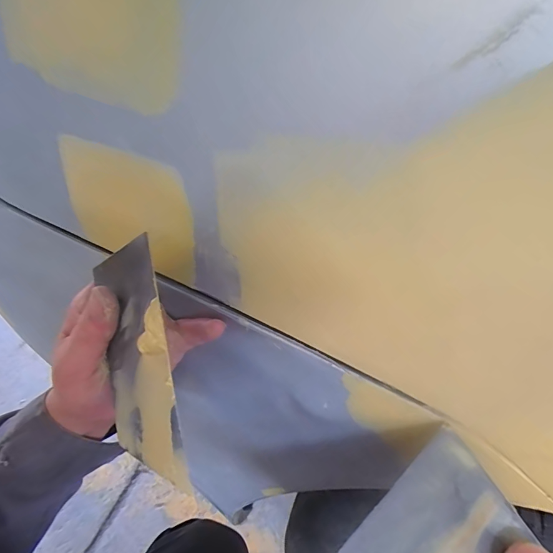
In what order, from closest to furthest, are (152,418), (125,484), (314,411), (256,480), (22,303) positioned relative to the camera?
(152,418), (314,411), (256,480), (22,303), (125,484)

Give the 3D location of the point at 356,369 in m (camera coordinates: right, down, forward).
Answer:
(0.045, 0.053, 0.213)

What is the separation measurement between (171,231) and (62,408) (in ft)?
0.56

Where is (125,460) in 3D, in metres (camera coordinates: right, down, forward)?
(-0.336, 0.408, 0.838)

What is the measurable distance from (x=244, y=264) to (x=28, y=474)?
0.749 ft

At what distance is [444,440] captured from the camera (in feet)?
0.60

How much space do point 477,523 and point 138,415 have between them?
0.17 meters

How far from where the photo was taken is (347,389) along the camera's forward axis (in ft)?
0.71

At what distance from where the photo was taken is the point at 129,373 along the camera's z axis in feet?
0.71

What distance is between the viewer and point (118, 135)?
0.30m

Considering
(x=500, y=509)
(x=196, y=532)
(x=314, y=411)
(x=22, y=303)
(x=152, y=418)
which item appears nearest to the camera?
(x=500, y=509)

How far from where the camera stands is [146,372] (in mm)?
201

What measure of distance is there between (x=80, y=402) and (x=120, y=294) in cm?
8.1

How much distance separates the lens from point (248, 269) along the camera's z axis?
0.23 metres

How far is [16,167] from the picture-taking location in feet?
1.15

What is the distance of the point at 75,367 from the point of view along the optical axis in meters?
0.23

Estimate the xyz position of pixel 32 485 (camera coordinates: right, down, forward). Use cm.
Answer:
(-18.3, 15.7, 28.4)

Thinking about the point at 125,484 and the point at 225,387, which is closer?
the point at 225,387

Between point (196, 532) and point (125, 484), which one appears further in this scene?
point (125, 484)

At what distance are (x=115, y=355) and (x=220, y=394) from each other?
0.09 metres

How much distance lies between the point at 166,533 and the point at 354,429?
19.42 inches

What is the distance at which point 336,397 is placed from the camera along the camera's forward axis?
22.4 cm
